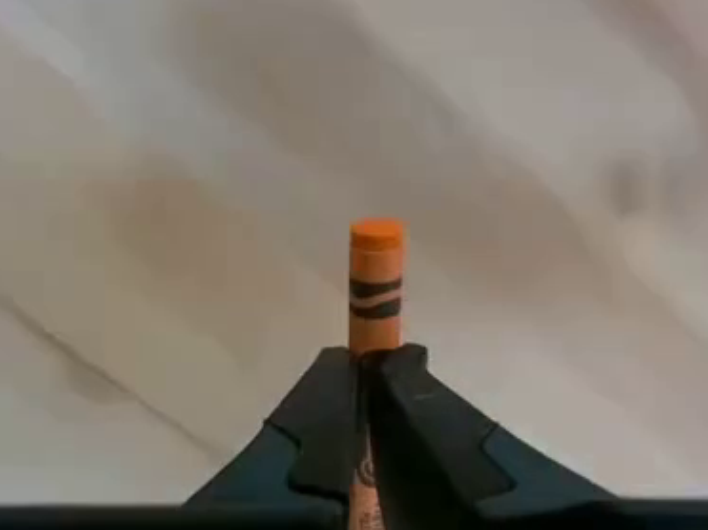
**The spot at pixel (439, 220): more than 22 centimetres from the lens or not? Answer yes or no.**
No

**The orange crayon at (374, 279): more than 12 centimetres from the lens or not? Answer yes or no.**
No

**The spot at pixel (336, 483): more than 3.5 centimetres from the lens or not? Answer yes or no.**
Yes

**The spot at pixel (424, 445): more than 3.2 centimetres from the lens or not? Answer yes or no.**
Yes

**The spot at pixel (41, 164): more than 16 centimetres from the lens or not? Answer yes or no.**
No

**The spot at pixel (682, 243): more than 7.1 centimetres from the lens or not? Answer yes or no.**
Yes

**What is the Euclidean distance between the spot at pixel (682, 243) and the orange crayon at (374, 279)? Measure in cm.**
7.6

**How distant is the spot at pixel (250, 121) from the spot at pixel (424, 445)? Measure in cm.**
7.2

